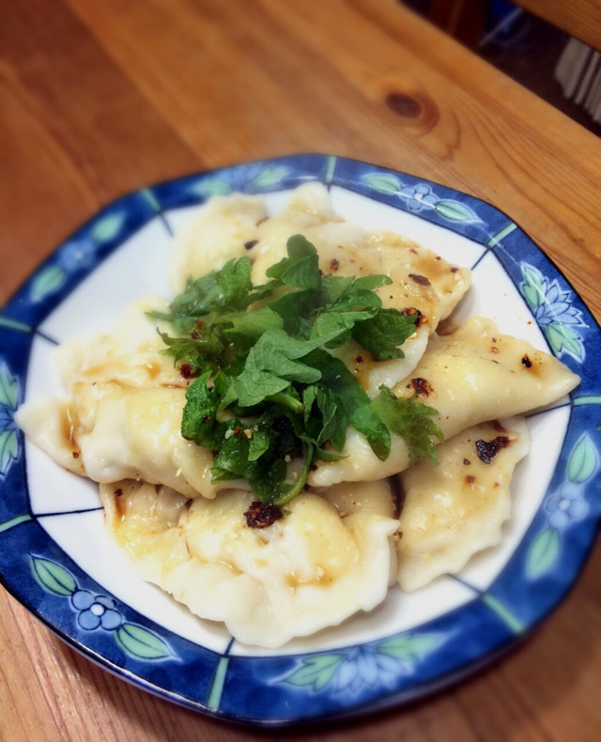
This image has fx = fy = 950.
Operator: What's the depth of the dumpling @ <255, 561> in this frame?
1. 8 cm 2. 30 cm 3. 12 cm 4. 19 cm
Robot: 2
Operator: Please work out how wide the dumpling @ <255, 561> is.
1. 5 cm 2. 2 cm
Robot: 1
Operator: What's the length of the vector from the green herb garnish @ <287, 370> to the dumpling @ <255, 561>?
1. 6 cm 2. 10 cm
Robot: 1
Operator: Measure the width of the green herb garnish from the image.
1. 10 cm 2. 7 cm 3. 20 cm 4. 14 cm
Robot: 2
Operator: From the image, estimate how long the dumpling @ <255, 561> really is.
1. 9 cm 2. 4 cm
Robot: 1
